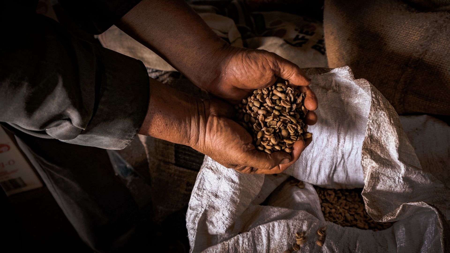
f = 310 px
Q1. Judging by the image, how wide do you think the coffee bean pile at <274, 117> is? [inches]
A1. 4.4

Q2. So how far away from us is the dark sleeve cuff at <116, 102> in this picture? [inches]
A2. 15.4

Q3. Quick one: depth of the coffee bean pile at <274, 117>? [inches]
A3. 19.6

